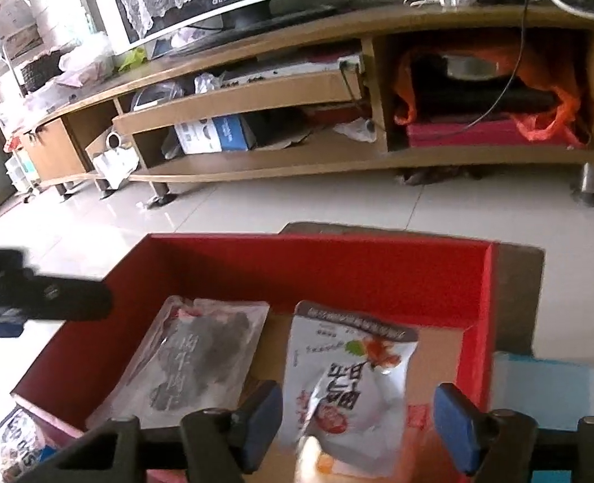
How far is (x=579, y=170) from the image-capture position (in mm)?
767

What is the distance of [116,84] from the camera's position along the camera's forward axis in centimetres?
105.2

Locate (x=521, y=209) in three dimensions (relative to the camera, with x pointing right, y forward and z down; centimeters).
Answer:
(44.0, 75.0, -7.3)

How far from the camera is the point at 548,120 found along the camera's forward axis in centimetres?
63.2

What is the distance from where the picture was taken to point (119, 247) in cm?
111.9

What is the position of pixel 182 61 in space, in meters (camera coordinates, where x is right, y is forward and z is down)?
(-0.282, 0.918, -0.433)

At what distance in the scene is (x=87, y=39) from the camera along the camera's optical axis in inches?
53.75

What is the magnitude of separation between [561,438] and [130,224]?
127.6 centimetres

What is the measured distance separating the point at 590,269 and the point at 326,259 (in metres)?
0.549

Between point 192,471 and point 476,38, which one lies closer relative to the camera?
point 192,471

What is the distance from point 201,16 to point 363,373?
1070 millimetres

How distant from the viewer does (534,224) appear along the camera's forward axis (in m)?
0.706

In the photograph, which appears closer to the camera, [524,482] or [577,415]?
[524,482]

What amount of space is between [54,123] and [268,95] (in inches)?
38.75

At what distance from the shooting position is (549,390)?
0.209 meters

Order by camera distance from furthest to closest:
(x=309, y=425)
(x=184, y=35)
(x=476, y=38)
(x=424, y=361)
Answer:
(x=184, y=35) > (x=476, y=38) > (x=424, y=361) > (x=309, y=425)

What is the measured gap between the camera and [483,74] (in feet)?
2.295
